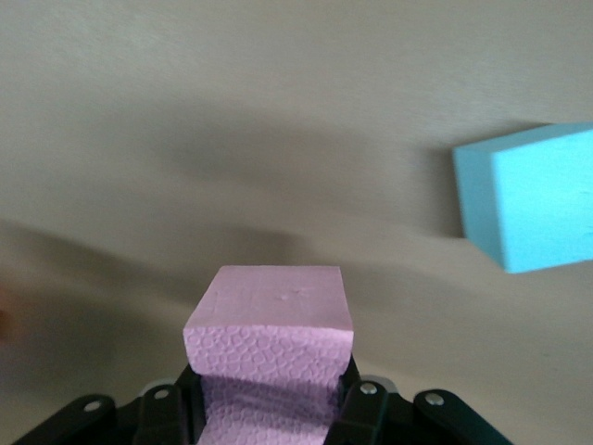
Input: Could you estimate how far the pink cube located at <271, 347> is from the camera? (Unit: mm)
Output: 118mm
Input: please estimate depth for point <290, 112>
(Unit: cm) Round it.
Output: 23cm
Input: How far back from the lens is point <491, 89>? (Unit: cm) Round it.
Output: 21cm
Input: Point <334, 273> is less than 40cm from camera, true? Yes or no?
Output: Yes
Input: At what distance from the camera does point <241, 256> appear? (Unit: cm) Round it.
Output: 25cm
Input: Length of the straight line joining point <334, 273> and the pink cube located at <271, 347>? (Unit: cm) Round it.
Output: 6cm
